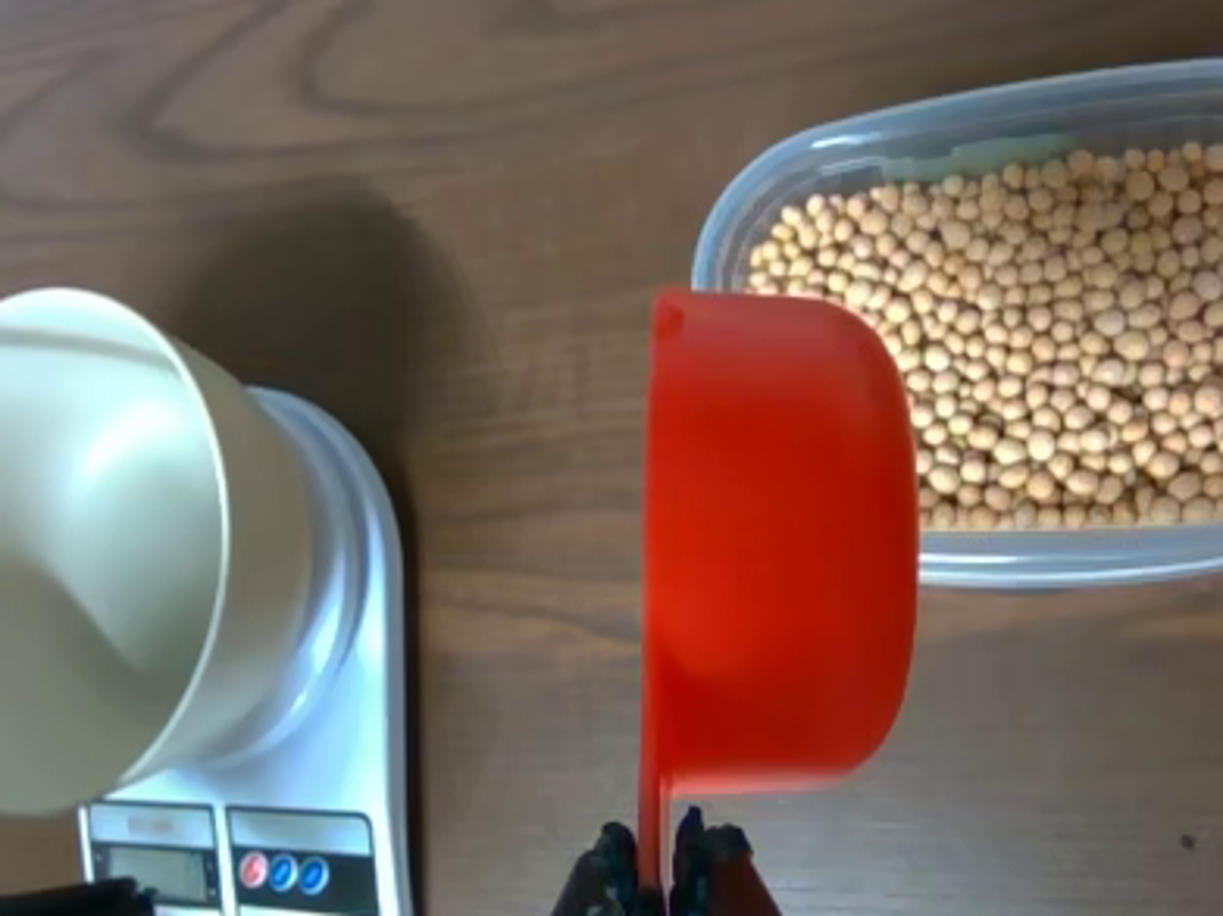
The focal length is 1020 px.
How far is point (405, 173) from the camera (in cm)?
39.8
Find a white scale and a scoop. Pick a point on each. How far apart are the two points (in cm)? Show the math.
White scale: pixel (254, 833), depth ≈ 37.9 cm
Scoop: pixel (783, 504), depth ≈ 9.9 cm
Difference in the image plane ≈ 19.0 cm
Depth difference = 37.9 - 9.9 = 28.0 cm
Total distance = sqrt(difference in the image plane^2 + depth difference^2) = sqrt(19.0^2 + 28.0^2) = 33.8 cm
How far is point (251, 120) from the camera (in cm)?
43.0
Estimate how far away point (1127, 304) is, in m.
0.249
